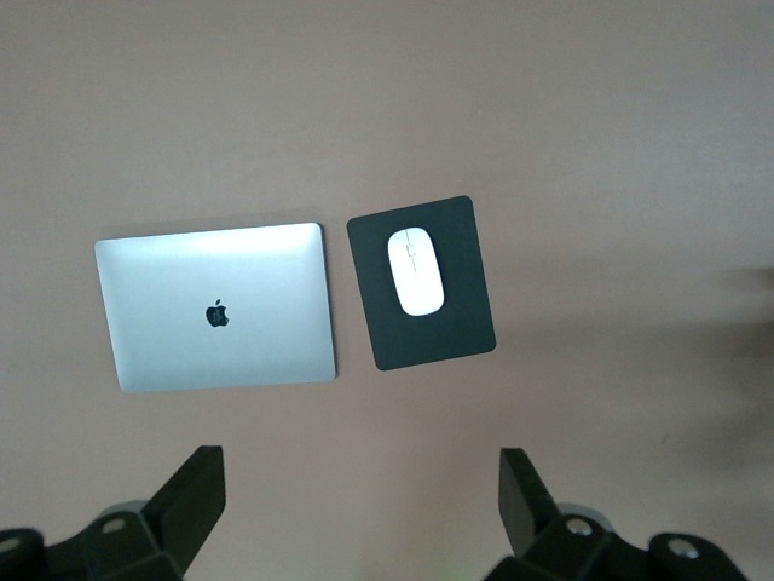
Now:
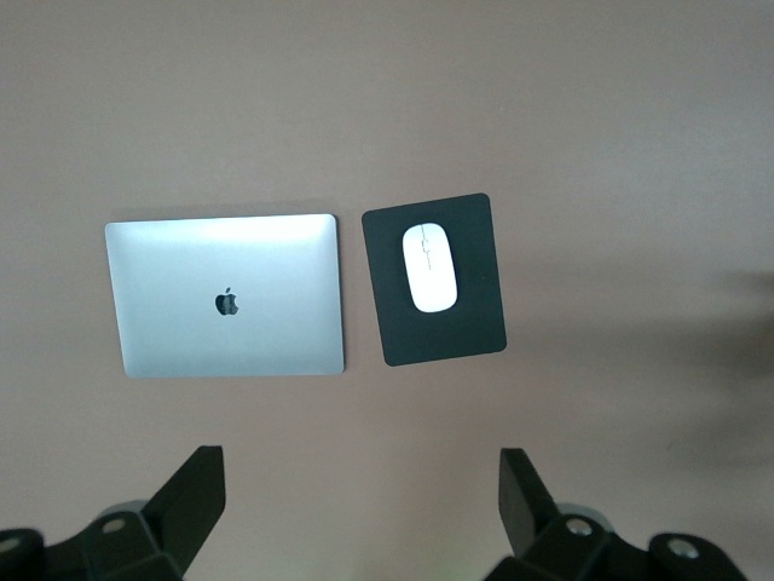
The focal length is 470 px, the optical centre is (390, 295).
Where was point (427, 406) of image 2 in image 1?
[420, 409]
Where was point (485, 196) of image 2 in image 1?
[468, 199]
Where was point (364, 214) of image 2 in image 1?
[349, 222]
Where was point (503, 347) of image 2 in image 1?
[493, 348]
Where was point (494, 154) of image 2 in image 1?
[474, 156]
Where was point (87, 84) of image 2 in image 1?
[72, 105]
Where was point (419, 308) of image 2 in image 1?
[407, 311]
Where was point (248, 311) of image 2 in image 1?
[238, 322]
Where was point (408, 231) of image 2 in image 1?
[392, 237]
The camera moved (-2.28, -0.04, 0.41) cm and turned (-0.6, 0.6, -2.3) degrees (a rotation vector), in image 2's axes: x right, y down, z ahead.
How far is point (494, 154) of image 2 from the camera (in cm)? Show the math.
In image 1: (474, 156)
Lens distortion: small
With the camera's turn undone = (474, 156) rotated by (0.6, -0.6, 2.3) degrees = (475, 154)
Shift in x = 475 − 494 = -19 px
Pixels from centre = 475 − 390 = 85 px
Depth = (focal length × move right − pixels from centre × move ahead) / shift = (470 × (-2.28) − 85 × 0.41) / (-19) = (-1071.6 − 34.85) / (-19) = -1106.45 / (-19) = 58.2 cm
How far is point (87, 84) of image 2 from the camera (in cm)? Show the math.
In image 1: (72, 105)
Lens distortion: small
With the camera's turn undone = (72, 105) rotated by (0.6, -0.6, 2.3) degrees = (71, 85)
Shift in x = 71 − 87 = -16 px
Pixels from centre = 71 − 390 = -319 px
Depth = (focal length × move right − pixels from centre × move ahead) / shift = (470 × (-2.28) − (-319) × 0.41) / (-16) = (-1071.6 − (-130.79)) / (-16) = -940.81 / (-16) = 58.8 cm
